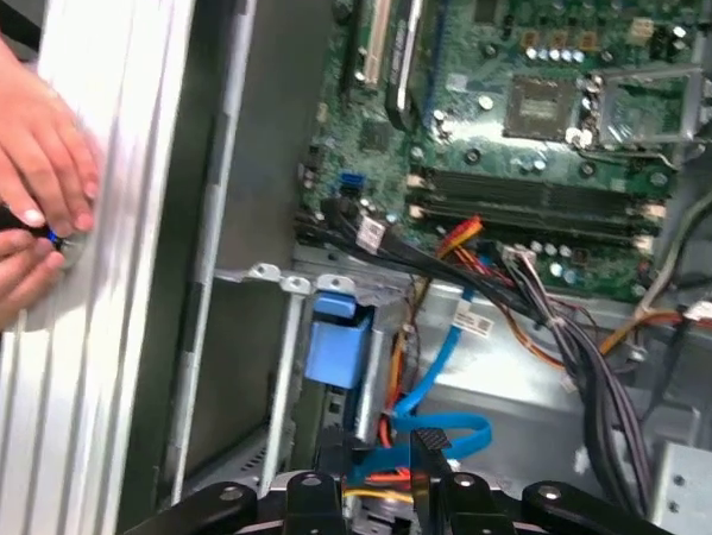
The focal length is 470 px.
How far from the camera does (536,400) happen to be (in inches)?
13.15

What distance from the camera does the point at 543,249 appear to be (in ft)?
1.026

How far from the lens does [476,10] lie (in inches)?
12.99

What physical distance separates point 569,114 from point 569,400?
19.5 centimetres

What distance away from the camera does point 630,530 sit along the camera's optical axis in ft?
0.316

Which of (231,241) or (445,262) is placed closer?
(231,241)

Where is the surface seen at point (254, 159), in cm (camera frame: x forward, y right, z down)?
(25.4, -5.5, -5.8)

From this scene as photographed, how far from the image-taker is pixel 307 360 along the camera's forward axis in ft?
0.688

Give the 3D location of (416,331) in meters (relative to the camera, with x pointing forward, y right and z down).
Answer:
(0.314, 0.040, 0.042)

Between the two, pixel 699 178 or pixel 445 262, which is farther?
pixel 699 178

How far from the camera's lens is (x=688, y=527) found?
17.1 cm

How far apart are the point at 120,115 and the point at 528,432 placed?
43.1cm

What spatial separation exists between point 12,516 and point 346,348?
45.5cm

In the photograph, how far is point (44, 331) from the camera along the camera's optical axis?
1.444 feet

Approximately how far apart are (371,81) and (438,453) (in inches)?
10.64

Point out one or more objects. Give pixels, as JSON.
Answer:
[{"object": "flat blue disk wire", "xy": [433, 372]}]

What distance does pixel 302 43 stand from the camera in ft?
0.991

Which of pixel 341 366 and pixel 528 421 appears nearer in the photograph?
pixel 341 366
